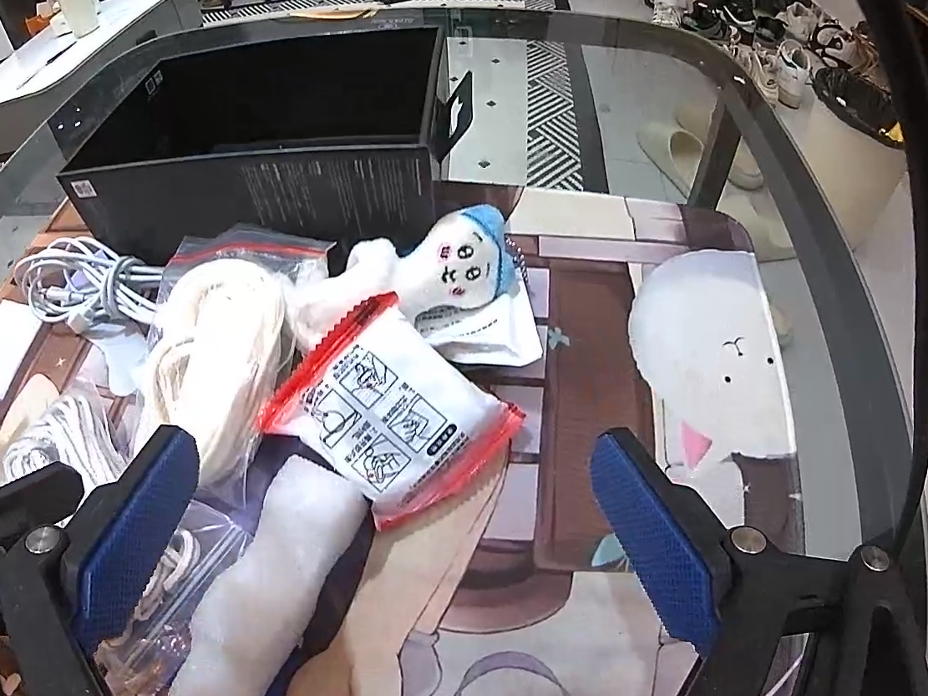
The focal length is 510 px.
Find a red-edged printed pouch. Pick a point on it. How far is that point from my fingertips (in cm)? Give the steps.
Where the fingertips would meet: at (399, 436), depth ≈ 12.9 cm
Red-edged printed pouch: at (396, 419), depth ≈ 15.3 cm
Forward = object depth - fingertip depth = 15.3 - 12.9 = 2.4 cm
Right of the fingertips ≈ -0.1 cm
Down from the fingertips ≈ 0.1 cm
Total distance = √(forward² + right² + down²) = √(2.4² + (-0.1)² + 0.1²) = 2.4 cm
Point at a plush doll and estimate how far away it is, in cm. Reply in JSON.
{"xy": [454, 268], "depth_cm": 18.9}
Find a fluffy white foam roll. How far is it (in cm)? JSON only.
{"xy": [271, 586], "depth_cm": 12.7}
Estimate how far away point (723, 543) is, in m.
0.063
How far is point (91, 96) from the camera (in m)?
0.483
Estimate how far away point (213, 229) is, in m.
0.216
